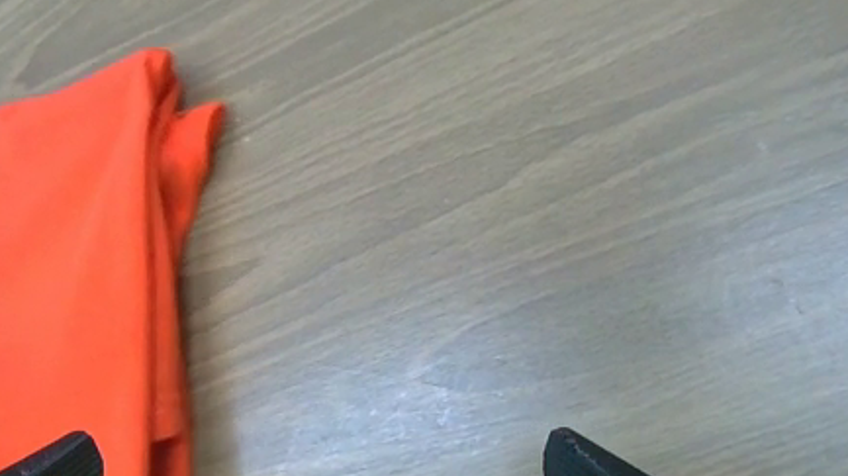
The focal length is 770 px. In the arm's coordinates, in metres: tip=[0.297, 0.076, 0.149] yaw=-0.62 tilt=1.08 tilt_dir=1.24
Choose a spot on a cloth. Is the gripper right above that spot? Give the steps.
Cloth: at (18, 228)
Where the gripper would land: (513, 450)
Offset right in the picture: about -0.225 m
Offset up in the picture: about 0.107 m
Picture right, in the arm's axes = (cos(yaw), sin(yaw)) = (cos(-0.62), sin(-0.62)) = (0.814, -0.581)
Picture up, in the arm's axes = (-sin(yaw), cos(yaw)) = (0.581, 0.814)
Move = offset right * picture right + offset up * picture up = -0.225 * (0.814, -0.581) + 0.107 * (0.581, 0.814) = (-0.121, 0.218) m
New position = tip + move = (0.297, 0.076) + (-0.121, 0.218) = (0.176, 0.294) m
Length of the move = sqrt((-0.121)^2 + 0.218^2) = 0.249 m
Lined up (within 0.02 m)? 0.249 >= 0.02, so no
